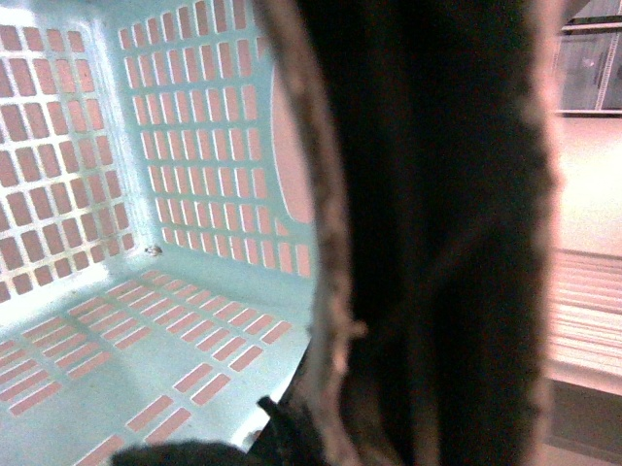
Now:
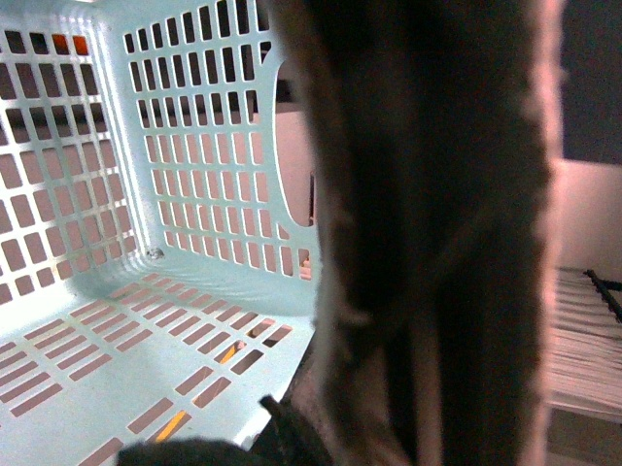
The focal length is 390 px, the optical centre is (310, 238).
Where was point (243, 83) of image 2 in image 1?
moved
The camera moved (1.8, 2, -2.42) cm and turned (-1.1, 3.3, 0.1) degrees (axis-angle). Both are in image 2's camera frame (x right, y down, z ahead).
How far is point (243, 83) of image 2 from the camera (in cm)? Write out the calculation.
In image 1: it moved, so can't triangulate
Depth: about 26.8 cm
